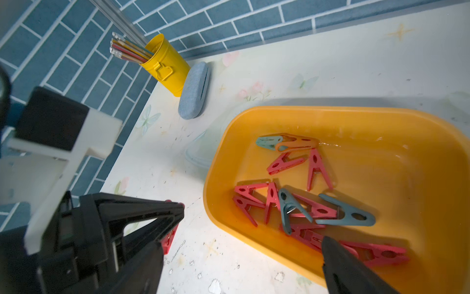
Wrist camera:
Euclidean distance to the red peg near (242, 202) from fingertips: 0.169 m
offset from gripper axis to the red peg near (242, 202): 0.007 m to the right, 0.096 m down
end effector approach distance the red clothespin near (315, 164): 0.138 m
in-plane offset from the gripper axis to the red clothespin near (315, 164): 0.108 m to the right, 0.029 m down
